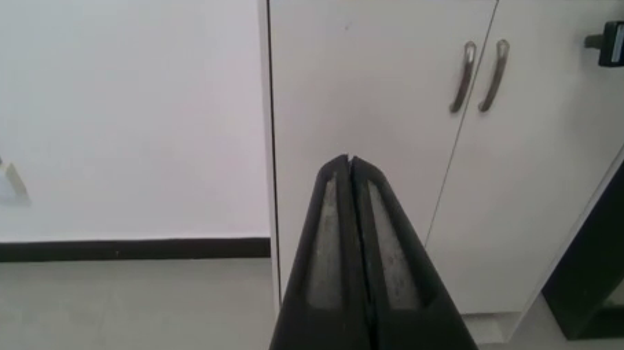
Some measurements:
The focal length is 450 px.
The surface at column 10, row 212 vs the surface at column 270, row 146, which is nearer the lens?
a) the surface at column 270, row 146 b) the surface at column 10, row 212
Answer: a
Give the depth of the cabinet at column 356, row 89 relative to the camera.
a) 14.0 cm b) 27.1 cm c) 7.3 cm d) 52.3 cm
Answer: d
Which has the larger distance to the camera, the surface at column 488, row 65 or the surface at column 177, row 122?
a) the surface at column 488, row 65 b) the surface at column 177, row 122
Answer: b
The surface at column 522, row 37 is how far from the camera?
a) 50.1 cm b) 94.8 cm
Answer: a
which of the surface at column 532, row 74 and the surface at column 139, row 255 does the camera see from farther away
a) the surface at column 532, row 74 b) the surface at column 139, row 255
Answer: b
